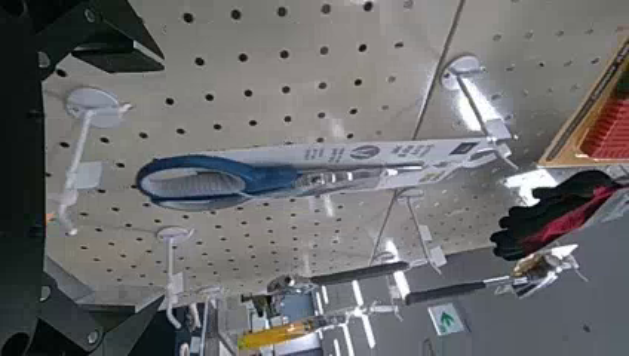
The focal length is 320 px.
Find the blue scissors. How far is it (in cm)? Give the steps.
Position in the image: (198, 181)
Edge pixels: (137, 182), (379, 182)
Span in the image = 379 − 137 = 242 px
Real span ≈ 15.0 cm
Distance from the camera = focal length × real span / span in the image = 320 × 15.0 / 242 = 19.8 cm
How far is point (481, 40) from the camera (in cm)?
25.0
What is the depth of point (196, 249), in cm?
39.8
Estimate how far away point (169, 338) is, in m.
1.463
